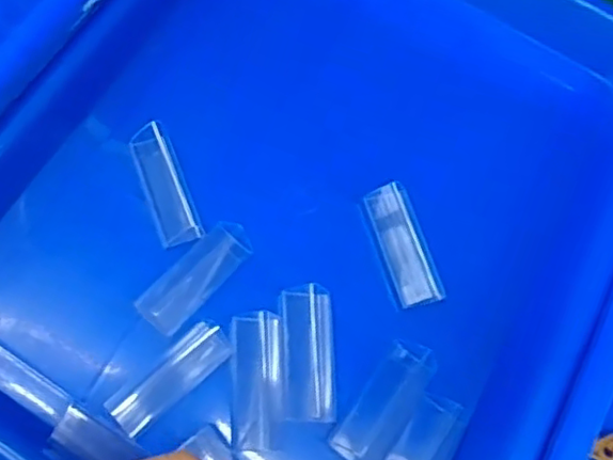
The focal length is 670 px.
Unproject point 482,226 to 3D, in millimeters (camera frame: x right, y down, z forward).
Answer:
(77, -2, 328)

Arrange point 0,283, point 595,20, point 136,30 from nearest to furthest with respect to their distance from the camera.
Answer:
point 0,283 → point 136,30 → point 595,20

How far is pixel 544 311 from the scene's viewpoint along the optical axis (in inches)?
11.82

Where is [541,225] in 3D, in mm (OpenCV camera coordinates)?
(102, -2, 327)

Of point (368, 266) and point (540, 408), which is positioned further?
point (368, 266)

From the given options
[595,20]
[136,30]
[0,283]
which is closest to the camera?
[0,283]

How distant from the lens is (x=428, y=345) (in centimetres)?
29.9

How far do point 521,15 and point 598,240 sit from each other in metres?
0.126

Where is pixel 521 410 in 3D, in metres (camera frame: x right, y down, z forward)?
(0.078, 0.069, 0.278)

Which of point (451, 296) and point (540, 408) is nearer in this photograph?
point (540, 408)

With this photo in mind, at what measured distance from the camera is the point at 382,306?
0.303 meters

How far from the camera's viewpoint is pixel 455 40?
1.213 ft

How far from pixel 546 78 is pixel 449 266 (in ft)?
0.385

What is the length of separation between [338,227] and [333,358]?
0.064m

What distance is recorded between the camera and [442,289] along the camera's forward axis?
31.2 cm

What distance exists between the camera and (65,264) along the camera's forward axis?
0.276 meters

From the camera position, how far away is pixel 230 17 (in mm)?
342

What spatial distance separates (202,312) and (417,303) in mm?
95

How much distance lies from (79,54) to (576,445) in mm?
254

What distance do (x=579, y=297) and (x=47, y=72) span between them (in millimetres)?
243

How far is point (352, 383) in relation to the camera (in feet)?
0.936

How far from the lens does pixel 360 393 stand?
284 mm
